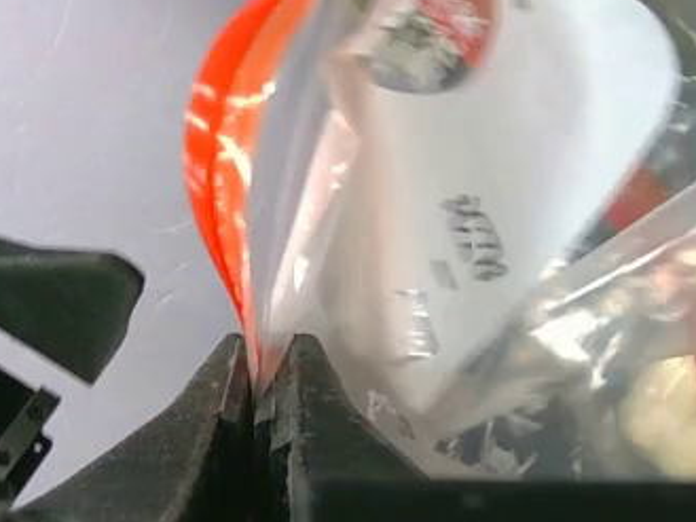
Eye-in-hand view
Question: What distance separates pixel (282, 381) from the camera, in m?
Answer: 0.124 meters

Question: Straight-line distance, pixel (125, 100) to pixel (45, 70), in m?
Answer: 0.067 meters

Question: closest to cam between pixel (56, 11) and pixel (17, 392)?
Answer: Pixel (17, 392)

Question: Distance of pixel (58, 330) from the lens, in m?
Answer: 0.289 meters

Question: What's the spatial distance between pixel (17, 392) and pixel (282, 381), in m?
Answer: 0.221 meters

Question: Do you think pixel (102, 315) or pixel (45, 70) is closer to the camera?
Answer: Pixel (102, 315)

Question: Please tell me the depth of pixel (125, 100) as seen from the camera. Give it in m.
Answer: 0.749 meters

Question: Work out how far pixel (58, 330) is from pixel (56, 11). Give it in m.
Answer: 0.514 meters

